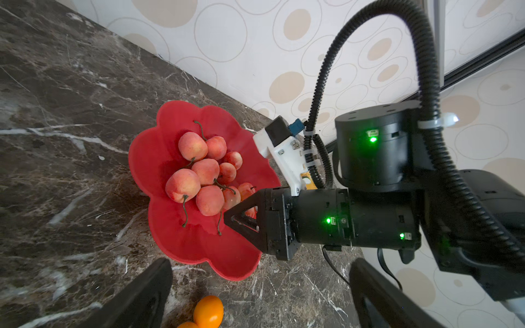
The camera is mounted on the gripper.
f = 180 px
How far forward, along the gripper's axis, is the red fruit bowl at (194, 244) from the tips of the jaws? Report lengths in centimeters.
9.6 centimeters.
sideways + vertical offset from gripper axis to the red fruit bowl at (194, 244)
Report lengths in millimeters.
Left 80 millimeters, down 95 millimeters.
